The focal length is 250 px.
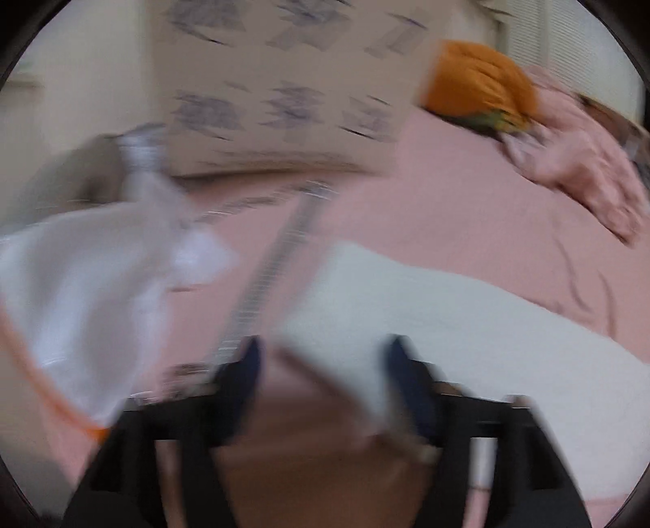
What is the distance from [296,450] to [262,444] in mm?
25

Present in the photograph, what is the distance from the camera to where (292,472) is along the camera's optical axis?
13.1 centimetres

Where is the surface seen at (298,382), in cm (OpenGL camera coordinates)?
(-1.9, -8.2, -18.0)

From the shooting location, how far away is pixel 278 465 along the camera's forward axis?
13.5 cm

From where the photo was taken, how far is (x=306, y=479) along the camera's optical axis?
0.126m

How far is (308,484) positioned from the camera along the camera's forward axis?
12.4 cm

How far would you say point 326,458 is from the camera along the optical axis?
138 millimetres

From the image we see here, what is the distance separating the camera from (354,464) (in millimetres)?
133

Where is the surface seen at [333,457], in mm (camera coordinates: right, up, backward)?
(6, -124, -138)

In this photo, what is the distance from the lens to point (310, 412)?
16.5 centimetres

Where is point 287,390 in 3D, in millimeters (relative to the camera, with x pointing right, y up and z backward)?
(-28, -89, -178)

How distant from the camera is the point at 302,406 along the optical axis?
0.555ft

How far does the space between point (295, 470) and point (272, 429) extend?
3.7 centimetres

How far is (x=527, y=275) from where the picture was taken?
0.764 ft
